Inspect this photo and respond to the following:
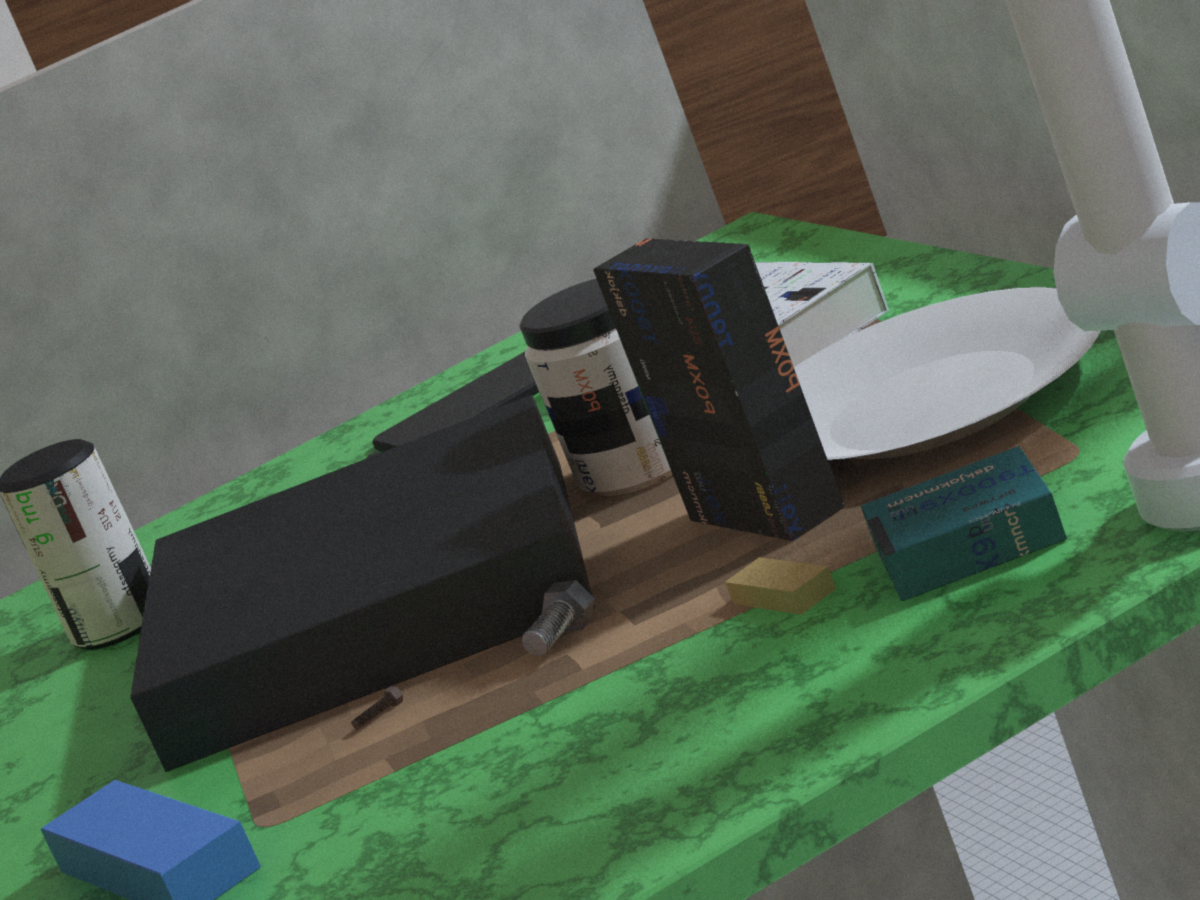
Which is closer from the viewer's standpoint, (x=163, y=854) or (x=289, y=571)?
(x=163, y=854)

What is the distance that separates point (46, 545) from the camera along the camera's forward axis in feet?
5.925

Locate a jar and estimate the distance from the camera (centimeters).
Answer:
(592, 393), 171.7 centimeters

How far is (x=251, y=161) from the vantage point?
83.16 inches

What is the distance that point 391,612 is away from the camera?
1590 millimetres

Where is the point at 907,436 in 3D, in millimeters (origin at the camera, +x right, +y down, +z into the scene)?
(177, -8, 1655)

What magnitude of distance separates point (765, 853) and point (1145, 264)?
0.333 m

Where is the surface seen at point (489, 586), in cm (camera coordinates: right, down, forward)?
(-6.1, 7.5, 159.0)

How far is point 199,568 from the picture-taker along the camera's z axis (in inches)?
68.74

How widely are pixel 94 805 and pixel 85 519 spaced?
317 mm

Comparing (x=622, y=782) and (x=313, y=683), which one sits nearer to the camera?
(x=622, y=782)

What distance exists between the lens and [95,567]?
1811mm

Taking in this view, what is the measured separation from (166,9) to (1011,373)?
10.872 ft

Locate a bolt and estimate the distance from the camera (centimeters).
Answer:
(559,616), 156.4 centimeters

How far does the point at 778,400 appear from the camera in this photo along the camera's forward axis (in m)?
1.570

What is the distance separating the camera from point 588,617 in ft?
5.190

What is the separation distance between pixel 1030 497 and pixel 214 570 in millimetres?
531

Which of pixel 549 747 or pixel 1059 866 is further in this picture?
pixel 1059 866

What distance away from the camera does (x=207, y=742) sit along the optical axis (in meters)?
1.604
